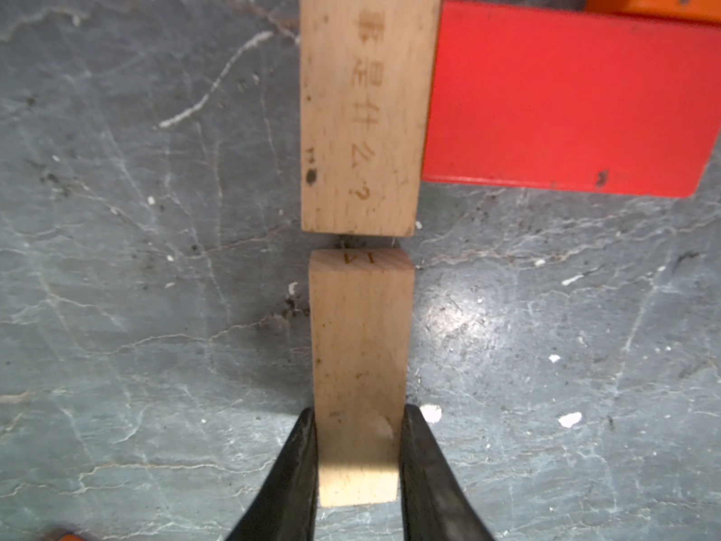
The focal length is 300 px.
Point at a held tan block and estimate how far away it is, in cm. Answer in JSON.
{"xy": [360, 347], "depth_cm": 7.6}
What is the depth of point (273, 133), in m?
0.072
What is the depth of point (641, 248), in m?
0.085
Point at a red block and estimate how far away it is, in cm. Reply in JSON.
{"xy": [575, 103], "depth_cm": 5.8}
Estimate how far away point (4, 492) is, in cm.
10.9
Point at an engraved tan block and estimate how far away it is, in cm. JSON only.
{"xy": [362, 116], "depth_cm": 5.8}
